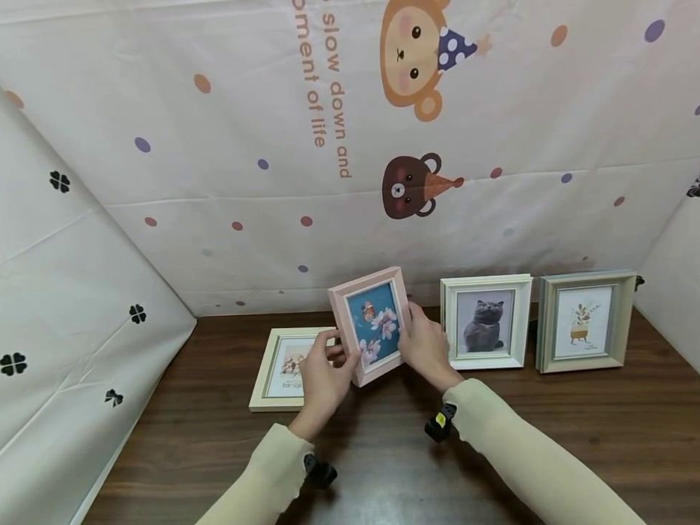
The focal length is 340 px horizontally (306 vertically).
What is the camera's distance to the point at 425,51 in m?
0.381

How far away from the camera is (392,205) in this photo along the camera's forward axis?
536mm

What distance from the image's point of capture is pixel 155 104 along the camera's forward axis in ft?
1.378

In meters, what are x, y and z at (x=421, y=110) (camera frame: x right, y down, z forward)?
(0.091, -0.214, 0.427)

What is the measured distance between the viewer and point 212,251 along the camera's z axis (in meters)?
0.630

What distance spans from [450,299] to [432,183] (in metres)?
0.224

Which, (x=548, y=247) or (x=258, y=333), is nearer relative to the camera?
(x=548, y=247)

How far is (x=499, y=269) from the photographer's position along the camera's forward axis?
0.664 metres

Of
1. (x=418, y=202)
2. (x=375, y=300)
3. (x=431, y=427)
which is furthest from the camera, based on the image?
(x=375, y=300)

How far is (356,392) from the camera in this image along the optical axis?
614 mm

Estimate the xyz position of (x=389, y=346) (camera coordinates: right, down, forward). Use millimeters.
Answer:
(71, 168, 607)

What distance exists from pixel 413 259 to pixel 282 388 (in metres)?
0.361

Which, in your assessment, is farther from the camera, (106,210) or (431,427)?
(106,210)

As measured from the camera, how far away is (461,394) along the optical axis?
448mm

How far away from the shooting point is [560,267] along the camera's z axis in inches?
26.55

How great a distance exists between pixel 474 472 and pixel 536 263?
0.421 metres

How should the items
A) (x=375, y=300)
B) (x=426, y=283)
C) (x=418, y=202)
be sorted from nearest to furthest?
(x=418, y=202) < (x=375, y=300) < (x=426, y=283)

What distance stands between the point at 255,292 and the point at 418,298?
1.157 feet

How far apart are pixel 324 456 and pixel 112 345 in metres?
0.407

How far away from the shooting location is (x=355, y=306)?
1.855ft

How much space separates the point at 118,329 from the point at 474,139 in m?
0.665

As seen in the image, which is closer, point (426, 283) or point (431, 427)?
point (431, 427)

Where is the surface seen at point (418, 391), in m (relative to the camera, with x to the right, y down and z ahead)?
(0.122, 0.254, 0.602)
